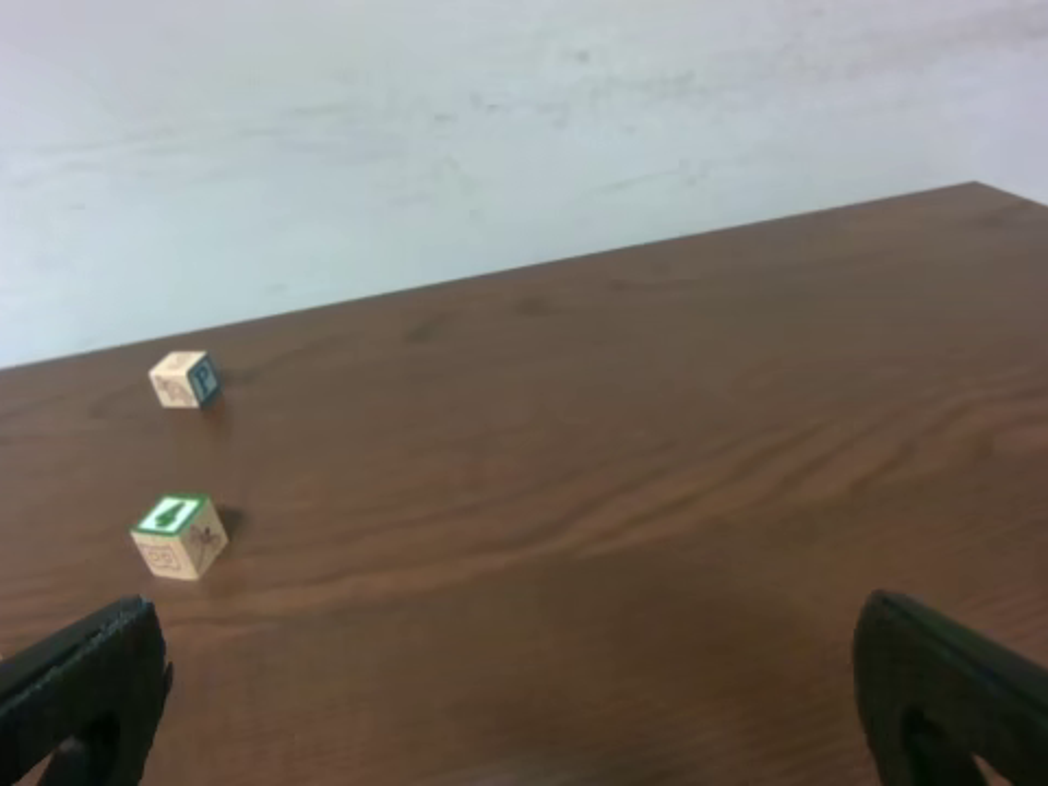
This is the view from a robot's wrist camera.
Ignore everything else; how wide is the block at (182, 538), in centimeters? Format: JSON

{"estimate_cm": 4.4}

